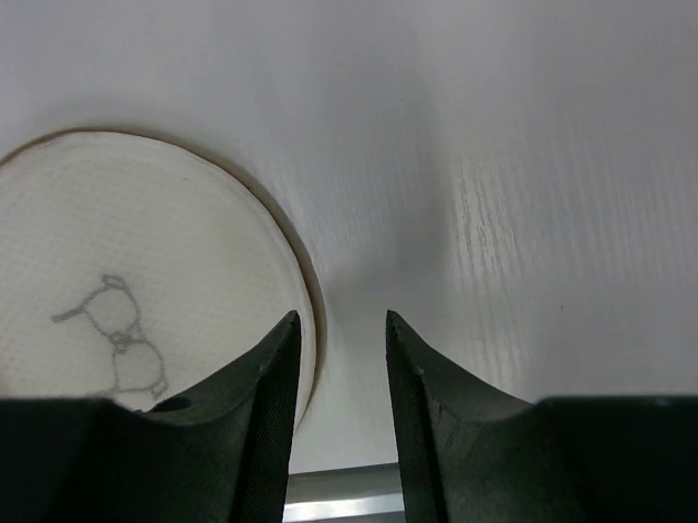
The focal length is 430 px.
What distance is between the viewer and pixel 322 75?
0.508 ft

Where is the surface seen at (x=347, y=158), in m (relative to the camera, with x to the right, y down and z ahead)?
(0.000, -0.038, 0.159)

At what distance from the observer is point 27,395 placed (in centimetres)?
20.0

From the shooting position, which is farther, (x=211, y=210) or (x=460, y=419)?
(x=211, y=210)

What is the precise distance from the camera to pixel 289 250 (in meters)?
0.169

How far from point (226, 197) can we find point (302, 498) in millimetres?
135

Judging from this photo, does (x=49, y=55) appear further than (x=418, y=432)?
Yes

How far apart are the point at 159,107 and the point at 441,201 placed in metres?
0.113

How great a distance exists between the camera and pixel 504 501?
47mm

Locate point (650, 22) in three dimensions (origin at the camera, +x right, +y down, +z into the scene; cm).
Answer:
(9.7, -7.7, 13.8)

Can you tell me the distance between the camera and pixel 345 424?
7.13 inches

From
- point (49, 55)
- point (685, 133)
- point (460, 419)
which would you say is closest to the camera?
point (460, 419)

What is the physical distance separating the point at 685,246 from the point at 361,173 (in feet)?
0.382

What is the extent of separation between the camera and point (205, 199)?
170mm

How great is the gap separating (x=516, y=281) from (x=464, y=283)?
19 millimetres

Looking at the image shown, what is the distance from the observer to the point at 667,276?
15.2 cm

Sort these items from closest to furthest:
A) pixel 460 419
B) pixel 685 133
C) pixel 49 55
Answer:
pixel 460 419
pixel 685 133
pixel 49 55

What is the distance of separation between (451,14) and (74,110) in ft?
0.486

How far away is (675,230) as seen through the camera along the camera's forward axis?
0.149 metres

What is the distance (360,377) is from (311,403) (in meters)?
0.024

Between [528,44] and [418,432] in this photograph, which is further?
[528,44]

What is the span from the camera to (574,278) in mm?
157

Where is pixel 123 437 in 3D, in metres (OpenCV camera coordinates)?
(-0.020, 0.015, 0.037)
